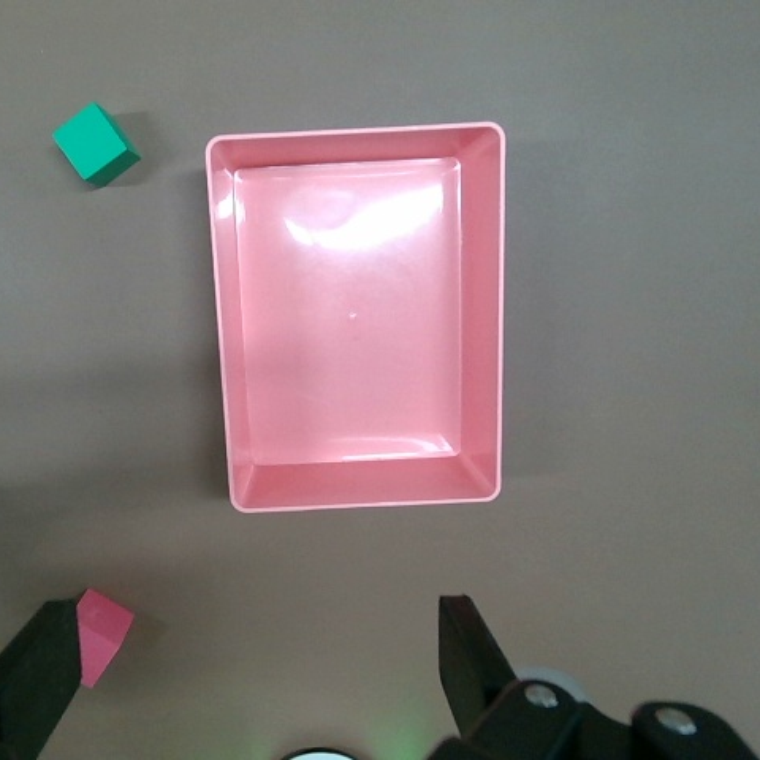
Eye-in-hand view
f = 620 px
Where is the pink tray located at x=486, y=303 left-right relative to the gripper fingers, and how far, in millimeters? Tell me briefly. My estimate is 181mm right.
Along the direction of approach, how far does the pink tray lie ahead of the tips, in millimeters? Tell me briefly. The pink tray: 392mm.
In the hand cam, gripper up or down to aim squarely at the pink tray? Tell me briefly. The gripper should go up.
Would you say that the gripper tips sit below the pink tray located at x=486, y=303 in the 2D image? Yes.
